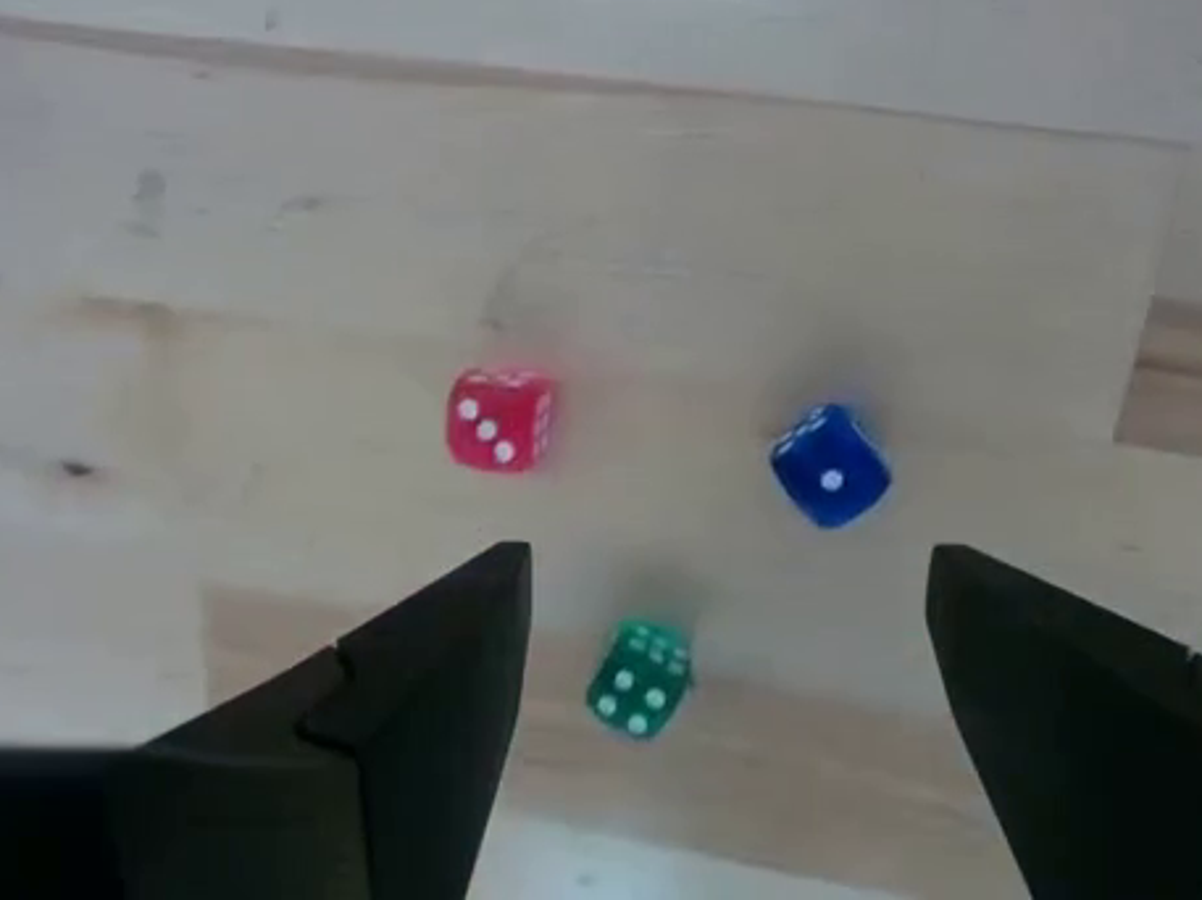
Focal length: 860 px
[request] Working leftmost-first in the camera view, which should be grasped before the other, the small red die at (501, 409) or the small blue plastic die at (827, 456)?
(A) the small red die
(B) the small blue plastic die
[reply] (A)
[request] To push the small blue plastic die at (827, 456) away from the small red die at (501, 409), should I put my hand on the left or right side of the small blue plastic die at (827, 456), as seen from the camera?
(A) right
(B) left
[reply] (B)
